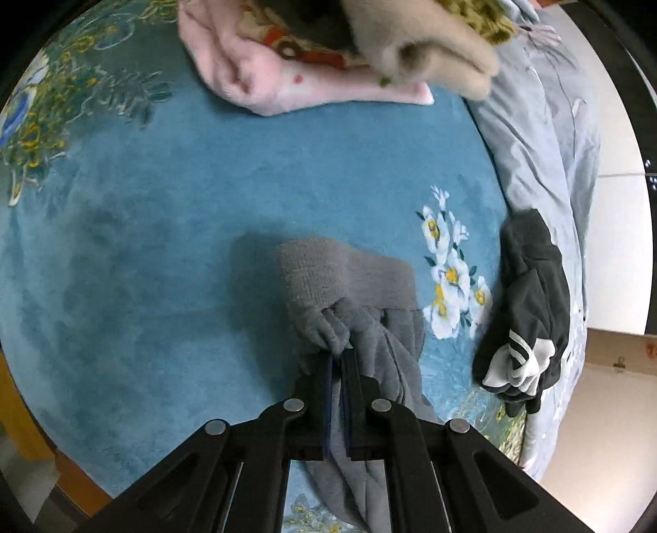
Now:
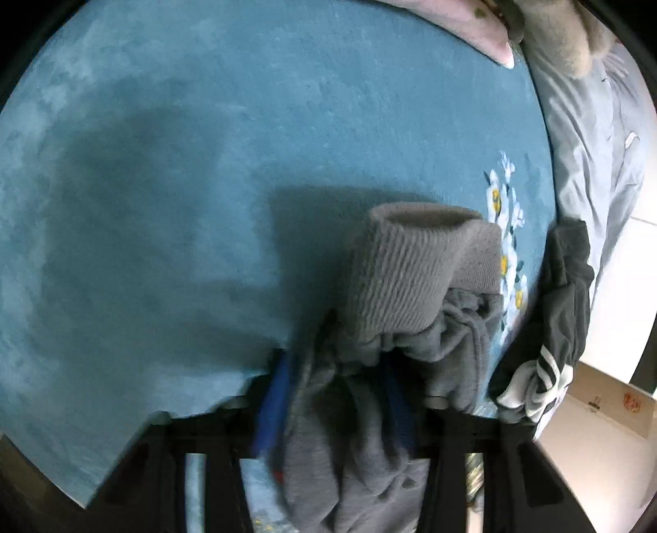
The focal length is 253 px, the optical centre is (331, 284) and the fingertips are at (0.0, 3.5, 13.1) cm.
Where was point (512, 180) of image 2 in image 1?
[447, 205]
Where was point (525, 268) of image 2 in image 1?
[480, 270]
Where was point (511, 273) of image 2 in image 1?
[464, 279]
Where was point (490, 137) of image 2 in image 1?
[419, 177]
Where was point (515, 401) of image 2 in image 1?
[500, 380]
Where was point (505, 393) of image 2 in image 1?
[487, 376]
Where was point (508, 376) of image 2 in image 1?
[487, 362]
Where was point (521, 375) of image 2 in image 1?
[498, 358]
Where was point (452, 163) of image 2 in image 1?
[383, 215]
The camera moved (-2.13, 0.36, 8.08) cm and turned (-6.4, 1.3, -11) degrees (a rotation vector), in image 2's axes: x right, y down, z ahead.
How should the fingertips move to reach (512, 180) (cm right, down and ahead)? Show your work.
Match in image 1: (447, 205)
Lens distortion: too large to triangulate
Depth ≈ 18.0 cm
Right of the camera ≈ 17.2 cm
Down from the camera ≈ -9.9 cm
From the fingertips = (right, down, depth) − fingertips = (17.2, -9.9, 18.0) − (0.0, 3.5, 13.1) = (17.2, -13.4, 4.9) cm
Between the fingers? no
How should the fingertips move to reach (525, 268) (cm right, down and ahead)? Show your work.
Match in image 1: (480, 270)
Lens distortion: too large to triangulate
Depth ≈ 22.5 cm
Right of the camera ≈ 22.0 cm
Down from the camera ≈ -1.8 cm
From the fingertips = (right, down, depth) − fingertips = (22.0, -1.8, 22.5) − (0.0, 3.5, 13.1) = (22.0, -5.3, 9.4) cm
Between the fingers? no
